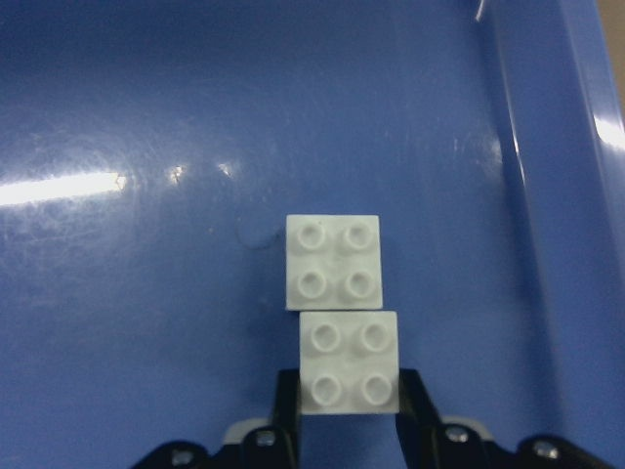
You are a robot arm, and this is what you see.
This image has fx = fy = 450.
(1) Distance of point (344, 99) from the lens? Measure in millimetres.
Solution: 184 mm
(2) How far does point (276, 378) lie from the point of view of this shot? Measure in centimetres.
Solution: 16.0 cm
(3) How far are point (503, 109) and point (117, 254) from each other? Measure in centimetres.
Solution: 16.2 cm
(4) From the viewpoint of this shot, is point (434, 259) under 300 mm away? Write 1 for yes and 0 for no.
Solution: 1
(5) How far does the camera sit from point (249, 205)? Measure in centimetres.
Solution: 17.2 cm
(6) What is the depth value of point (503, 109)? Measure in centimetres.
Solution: 18.8 cm
